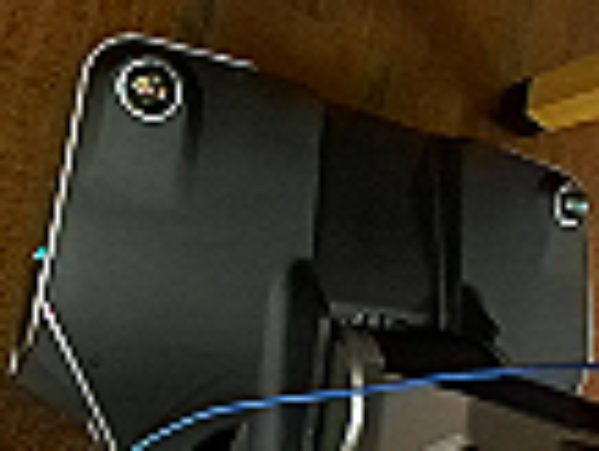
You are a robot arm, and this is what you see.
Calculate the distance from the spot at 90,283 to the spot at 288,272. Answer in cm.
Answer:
17.1
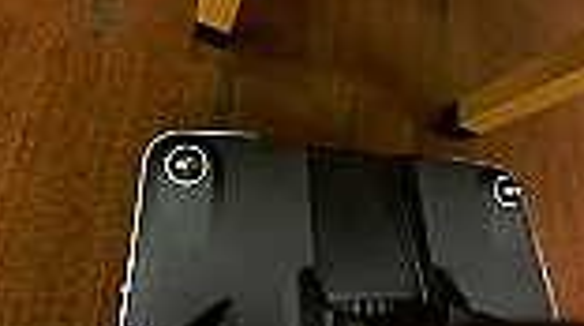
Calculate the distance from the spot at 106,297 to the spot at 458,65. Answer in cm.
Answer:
111.1
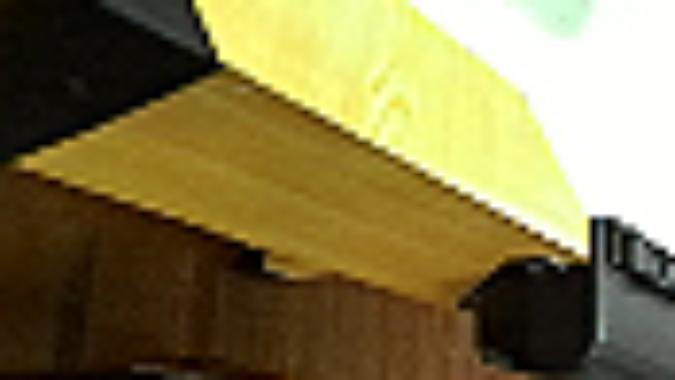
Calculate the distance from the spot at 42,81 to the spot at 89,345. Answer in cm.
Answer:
86.8
